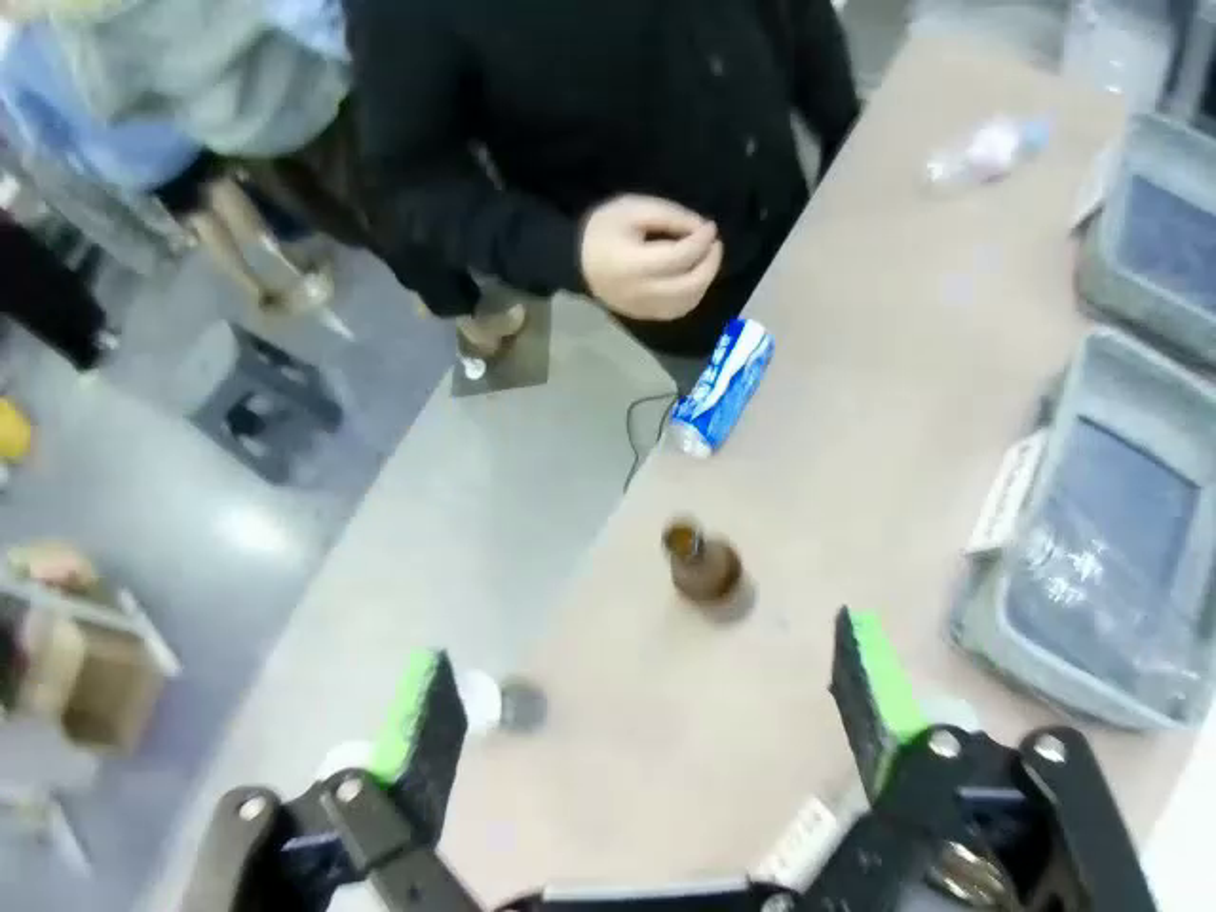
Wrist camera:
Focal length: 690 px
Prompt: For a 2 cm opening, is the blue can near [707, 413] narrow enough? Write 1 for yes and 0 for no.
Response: 0

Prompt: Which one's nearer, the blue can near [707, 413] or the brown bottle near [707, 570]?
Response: The brown bottle

